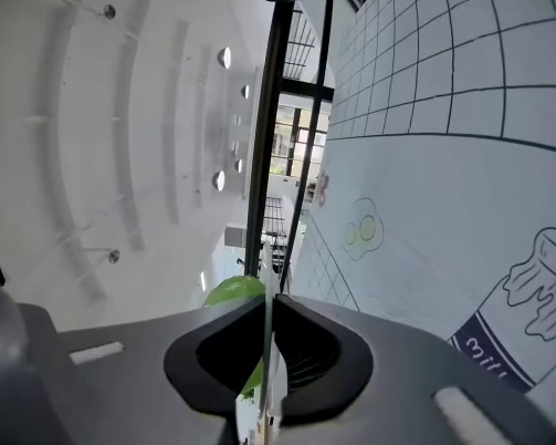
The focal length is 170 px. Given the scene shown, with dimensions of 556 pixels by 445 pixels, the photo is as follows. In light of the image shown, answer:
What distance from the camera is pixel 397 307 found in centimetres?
18.8

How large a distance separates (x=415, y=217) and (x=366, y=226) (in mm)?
112

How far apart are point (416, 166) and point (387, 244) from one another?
0.390ft

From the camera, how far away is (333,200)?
45.8 centimetres

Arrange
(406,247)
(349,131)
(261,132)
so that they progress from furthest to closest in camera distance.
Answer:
(261,132) → (349,131) → (406,247)

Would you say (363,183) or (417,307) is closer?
(417,307)

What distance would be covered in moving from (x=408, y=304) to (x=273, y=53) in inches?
33.60

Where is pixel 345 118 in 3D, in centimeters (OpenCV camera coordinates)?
(19.0, -28.5, 39.9)

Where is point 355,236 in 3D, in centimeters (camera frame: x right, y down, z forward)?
(15.8, 3.0, 32.6)

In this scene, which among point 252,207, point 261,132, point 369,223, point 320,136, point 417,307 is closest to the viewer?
point 417,307

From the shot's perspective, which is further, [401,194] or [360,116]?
[360,116]

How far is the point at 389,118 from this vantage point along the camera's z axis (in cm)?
22.7

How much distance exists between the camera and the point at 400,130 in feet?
0.669

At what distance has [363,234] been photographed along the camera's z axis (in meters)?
0.300

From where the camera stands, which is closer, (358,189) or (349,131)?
(358,189)

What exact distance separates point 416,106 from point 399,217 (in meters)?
0.162

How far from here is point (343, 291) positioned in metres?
0.342

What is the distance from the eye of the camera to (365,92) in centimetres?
29.3

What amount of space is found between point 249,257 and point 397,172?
2.567 ft

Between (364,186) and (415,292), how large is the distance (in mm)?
214

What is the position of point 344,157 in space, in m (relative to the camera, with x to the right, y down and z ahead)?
(0.176, -0.169, 0.406)

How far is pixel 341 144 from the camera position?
16.88 inches

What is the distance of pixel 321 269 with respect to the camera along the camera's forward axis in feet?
1.609
